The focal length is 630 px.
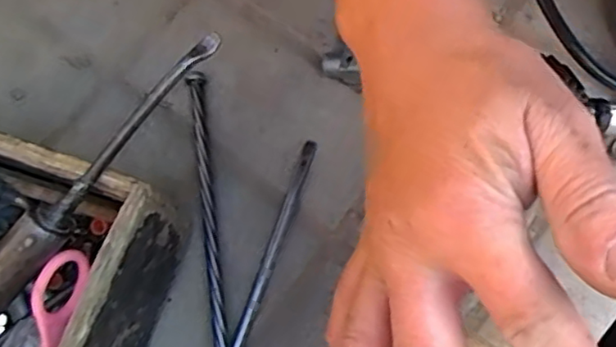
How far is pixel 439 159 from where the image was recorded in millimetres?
186

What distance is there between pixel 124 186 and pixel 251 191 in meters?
0.108

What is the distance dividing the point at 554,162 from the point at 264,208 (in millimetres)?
271

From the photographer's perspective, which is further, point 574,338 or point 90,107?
point 90,107

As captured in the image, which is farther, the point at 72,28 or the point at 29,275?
the point at 72,28

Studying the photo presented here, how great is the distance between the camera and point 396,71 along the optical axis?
215 millimetres

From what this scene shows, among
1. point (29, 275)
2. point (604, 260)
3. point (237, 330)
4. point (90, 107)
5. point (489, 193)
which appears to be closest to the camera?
point (604, 260)

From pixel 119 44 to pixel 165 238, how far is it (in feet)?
0.556

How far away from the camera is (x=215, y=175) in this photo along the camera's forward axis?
16.88 inches

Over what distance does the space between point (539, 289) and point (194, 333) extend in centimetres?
28.5

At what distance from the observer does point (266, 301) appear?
1.342 feet

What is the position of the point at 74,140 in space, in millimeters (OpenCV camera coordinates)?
(-160, -23, 445)

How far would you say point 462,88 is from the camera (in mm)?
190

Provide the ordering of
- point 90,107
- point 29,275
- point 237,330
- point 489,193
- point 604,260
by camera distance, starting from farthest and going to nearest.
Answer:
1. point 90,107
2. point 237,330
3. point 29,275
4. point 489,193
5. point 604,260

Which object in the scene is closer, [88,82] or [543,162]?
[543,162]

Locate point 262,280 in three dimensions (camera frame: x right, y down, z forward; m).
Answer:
(-0.029, 0.069, 0.412)

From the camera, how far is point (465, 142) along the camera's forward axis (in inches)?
7.19

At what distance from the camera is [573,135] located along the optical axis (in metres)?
0.176

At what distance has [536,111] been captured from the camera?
7.12 inches

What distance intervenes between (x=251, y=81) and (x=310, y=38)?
5.4cm

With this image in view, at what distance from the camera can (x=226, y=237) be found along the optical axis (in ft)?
1.372

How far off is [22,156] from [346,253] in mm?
200

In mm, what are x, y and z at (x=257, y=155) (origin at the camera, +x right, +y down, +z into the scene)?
(-34, -13, 435)
